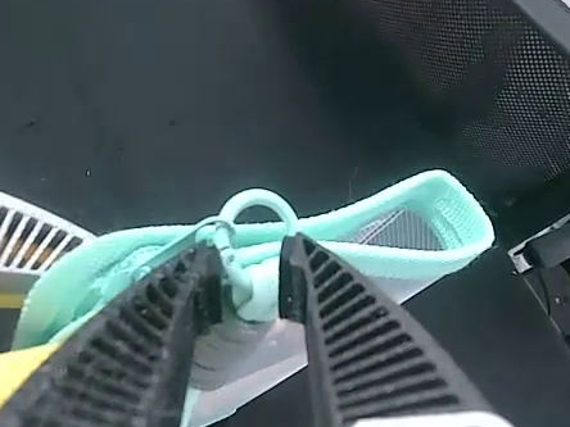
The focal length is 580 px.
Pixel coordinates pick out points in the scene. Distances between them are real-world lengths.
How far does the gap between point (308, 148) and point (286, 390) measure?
19.4 cm

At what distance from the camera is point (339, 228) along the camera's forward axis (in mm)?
185

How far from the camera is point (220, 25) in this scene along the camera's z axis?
49.4cm

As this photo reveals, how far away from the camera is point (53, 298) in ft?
0.474

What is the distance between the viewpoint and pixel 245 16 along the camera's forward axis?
1.690ft

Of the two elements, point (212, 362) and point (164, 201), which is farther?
point (164, 201)

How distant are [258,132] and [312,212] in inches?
2.99

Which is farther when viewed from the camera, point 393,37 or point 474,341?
point 393,37

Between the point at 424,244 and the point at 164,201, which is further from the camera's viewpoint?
the point at 164,201

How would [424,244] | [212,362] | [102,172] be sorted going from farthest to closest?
1. [102,172]
2. [424,244]
3. [212,362]

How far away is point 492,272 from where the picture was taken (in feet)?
1.571

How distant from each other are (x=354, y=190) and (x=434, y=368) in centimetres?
37.4

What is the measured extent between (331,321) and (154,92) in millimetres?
354

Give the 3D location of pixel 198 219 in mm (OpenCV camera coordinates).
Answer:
(-58, 4, 386)

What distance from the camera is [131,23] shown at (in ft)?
1.474

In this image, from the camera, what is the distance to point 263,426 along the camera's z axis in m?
0.335

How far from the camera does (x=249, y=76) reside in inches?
18.75

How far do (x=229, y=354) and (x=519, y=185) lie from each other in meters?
0.486

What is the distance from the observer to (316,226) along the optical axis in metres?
0.177

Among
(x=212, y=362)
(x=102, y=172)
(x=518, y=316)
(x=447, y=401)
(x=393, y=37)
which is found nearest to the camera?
(x=447, y=401)

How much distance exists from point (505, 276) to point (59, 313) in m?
0.412

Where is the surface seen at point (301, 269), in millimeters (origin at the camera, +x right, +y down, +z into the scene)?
(3, 12, 121)

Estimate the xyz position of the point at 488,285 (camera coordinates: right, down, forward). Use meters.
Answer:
(0.161, 0.056, 0.470)
